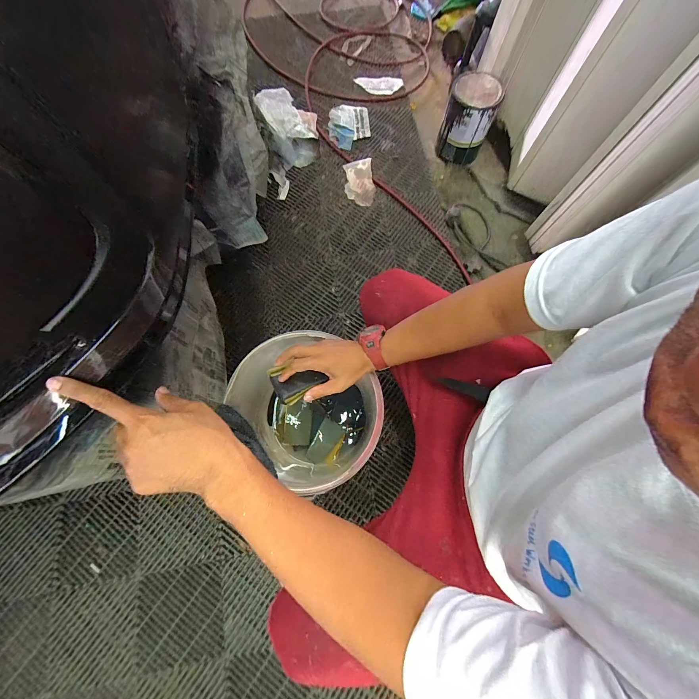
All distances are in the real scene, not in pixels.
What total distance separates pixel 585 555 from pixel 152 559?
37.36 inches

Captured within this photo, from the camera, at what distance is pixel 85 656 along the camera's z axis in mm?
695

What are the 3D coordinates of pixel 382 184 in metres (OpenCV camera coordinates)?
(0.115, -0.572, 1.048)

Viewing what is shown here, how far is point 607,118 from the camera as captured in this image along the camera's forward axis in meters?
0.722

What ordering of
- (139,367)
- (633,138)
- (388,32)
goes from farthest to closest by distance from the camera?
(388,32), (633,138), (139,367)

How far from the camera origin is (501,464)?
0.377 m

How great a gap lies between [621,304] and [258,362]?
1.810ft

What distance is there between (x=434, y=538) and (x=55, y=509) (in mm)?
962

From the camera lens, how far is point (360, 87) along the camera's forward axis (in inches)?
46.16

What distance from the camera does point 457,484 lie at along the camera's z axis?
47.3cm

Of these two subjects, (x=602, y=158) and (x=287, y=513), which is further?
(x=602, y=158)

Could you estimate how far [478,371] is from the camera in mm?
519

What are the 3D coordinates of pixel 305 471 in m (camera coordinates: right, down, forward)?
(-0.106, 0.294, 0.730)

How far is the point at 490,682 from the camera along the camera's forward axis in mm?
194

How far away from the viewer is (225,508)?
0.298m

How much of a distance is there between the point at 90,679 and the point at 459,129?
5.771 feet

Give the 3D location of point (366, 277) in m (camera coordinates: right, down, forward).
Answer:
(0.056, -0.234, 0.975)

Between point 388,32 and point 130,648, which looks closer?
point 130,648

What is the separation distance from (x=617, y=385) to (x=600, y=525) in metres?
0.107

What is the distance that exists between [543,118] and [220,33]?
0.797 meters

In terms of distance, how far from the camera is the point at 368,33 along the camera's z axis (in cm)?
127.9

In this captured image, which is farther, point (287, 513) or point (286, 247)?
point (286, 247)

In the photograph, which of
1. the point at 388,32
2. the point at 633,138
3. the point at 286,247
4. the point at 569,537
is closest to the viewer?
the point at 569,537
